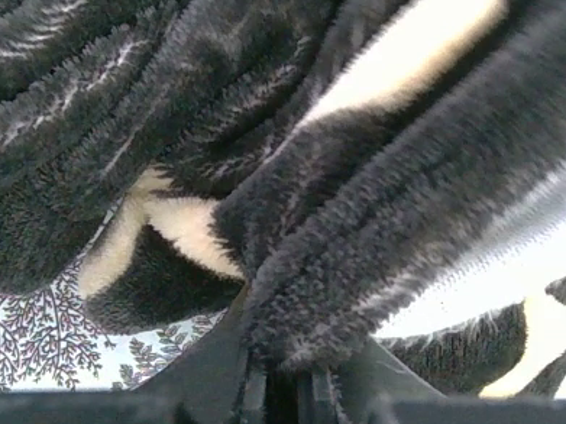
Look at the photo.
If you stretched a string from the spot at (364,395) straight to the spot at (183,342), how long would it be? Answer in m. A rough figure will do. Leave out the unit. 0.14
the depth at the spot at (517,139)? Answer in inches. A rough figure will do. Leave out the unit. 4
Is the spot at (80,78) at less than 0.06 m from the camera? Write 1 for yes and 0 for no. 0
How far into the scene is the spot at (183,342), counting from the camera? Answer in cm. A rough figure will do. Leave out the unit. 21
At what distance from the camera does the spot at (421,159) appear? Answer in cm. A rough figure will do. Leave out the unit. 10
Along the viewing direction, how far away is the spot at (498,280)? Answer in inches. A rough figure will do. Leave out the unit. 4
